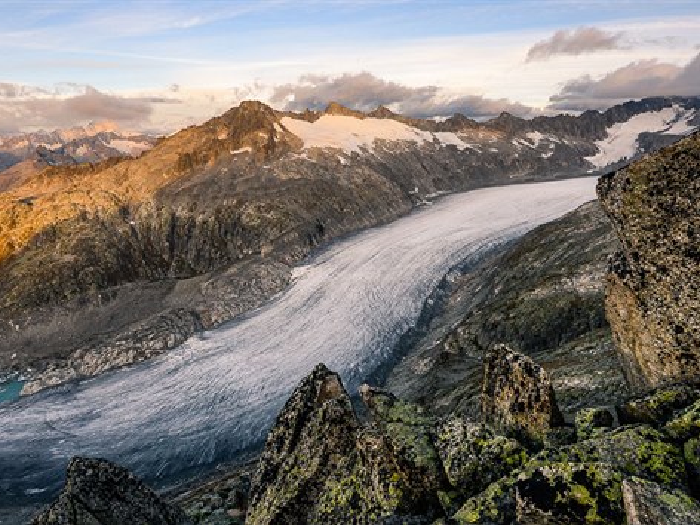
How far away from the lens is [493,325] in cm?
7139

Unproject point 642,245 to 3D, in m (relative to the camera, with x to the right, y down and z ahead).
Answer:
(8.39, -0.49, 14.39)

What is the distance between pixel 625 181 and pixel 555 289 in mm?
56534

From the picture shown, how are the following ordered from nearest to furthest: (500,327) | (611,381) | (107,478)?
(107,478), (611,381), (500,327)

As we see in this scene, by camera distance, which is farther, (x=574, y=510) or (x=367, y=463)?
(x=367, y=463)

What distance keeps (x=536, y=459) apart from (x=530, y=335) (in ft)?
180

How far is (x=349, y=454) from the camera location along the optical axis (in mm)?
19795

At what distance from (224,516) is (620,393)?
20.0 meters

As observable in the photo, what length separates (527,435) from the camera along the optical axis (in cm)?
1554

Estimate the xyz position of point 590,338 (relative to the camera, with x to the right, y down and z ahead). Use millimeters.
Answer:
(21087, 6689, 44299)

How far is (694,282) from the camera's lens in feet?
44.1

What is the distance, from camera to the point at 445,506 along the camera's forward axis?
1390 cm

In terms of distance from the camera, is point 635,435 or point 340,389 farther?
point 340,389

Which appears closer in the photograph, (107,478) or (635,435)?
(635,435)

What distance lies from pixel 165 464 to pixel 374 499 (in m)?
73.9

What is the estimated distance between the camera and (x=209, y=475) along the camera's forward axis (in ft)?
236

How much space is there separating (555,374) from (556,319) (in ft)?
94.3

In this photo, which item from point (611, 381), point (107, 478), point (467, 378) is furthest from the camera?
point (467, 378)

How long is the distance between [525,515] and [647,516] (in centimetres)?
239

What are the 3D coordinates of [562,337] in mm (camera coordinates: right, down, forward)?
(24442, 8604, 58400)

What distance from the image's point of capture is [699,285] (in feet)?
43.9

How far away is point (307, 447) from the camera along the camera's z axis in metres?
21.3

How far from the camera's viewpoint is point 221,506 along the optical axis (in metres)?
26.9
